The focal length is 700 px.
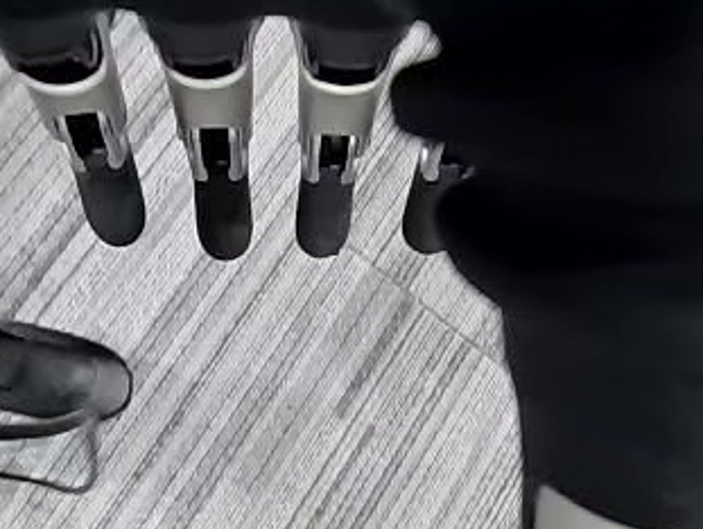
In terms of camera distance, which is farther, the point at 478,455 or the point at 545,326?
the point at 478,455

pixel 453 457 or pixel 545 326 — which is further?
pixel 453 457

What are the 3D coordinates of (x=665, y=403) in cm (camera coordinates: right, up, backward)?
(2.8, -1.3, -6.4)

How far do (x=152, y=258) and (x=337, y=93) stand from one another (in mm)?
450

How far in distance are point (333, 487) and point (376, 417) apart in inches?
2.77

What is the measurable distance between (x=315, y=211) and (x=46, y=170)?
0.45m

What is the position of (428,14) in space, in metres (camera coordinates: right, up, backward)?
(0.006, 0.021, -0.066)

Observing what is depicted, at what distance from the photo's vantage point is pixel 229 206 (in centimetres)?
18.7

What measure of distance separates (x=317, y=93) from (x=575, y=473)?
3.95 inches

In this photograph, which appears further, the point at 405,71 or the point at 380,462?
the point at 380,462

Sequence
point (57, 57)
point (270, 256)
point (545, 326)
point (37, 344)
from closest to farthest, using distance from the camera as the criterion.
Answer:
point (545, 326) < point (57, 57) < point (37, 344) < point (270, 256)

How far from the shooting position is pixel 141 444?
1.746 feet

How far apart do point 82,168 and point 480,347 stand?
0.51 metres

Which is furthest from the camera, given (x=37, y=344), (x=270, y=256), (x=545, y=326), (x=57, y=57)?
(x=270, y=256)

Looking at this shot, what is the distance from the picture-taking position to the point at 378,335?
2.001ft

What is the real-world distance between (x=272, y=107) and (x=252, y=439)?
28.1 cm

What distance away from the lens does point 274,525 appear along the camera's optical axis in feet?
1.79

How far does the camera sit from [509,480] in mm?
617

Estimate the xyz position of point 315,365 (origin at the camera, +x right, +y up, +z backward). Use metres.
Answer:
(-0.031, -0.084, -0.588)

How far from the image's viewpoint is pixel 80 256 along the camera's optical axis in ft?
1.82

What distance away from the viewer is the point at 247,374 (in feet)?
1.87

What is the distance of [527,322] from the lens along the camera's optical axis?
0.07 m

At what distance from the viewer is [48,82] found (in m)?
0.14
